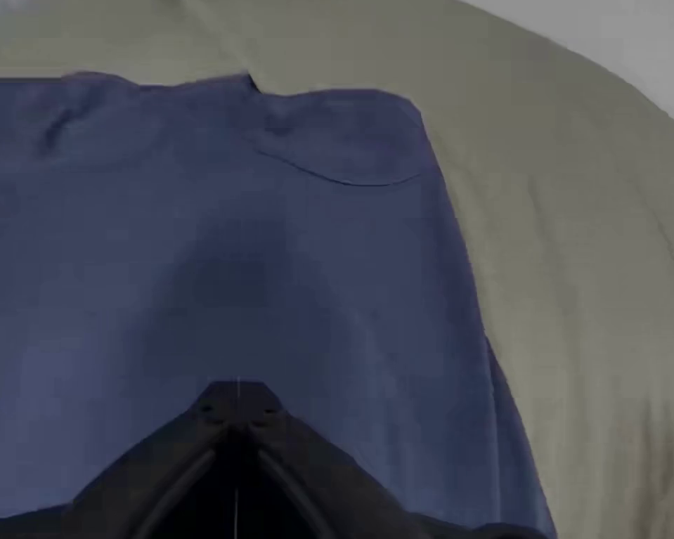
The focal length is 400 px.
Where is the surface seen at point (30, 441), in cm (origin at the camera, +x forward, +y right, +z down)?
(13.3, -13.1, 8.5)

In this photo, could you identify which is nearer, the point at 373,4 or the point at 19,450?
the point at 19,450

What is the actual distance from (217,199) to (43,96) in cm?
17.5

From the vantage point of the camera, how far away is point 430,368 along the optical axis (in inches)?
8.08

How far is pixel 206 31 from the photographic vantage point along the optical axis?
0.344 metres

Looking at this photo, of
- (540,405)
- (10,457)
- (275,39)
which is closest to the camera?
(10,457)

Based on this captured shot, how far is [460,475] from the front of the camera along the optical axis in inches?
7.00

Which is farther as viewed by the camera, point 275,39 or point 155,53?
point 275,39

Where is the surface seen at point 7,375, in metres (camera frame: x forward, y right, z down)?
(0.142, -0.153, 0.058)

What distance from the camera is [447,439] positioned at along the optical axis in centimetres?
18.7

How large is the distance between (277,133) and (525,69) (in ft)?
1.575

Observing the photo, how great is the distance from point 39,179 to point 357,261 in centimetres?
20.5

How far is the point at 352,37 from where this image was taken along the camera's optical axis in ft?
1.354

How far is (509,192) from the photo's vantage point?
1.034 ft

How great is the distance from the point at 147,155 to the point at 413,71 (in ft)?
0.996

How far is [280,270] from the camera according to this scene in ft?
0.694

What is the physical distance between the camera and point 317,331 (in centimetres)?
19.8

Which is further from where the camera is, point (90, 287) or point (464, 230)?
point (464, 230)

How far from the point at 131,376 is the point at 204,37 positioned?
0.333 m

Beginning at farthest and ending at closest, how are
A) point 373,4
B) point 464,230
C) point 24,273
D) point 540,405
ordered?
point 373,4, point 464,230, point 540,405, point 24,273

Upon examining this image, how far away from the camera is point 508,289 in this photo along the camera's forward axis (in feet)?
0.836

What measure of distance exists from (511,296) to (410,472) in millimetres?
133

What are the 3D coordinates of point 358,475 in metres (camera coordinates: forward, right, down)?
(0.075, 0.006, 0.041)
